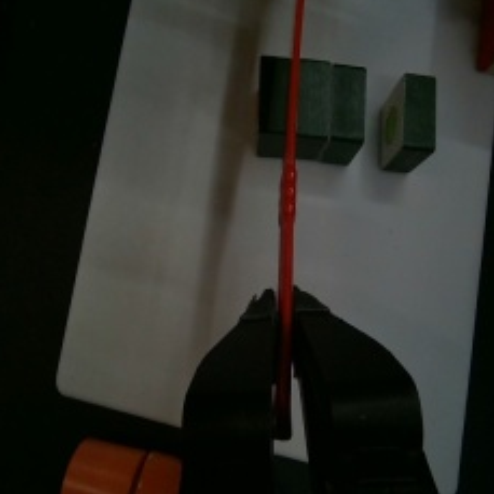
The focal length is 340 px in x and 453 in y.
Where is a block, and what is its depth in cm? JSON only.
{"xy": [408, 117], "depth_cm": 21.9}
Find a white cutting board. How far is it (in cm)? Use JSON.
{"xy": [182, 231], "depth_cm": 24.4}
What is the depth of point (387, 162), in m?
0.243
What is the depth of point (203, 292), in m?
0.240
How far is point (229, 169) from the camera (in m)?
0.249
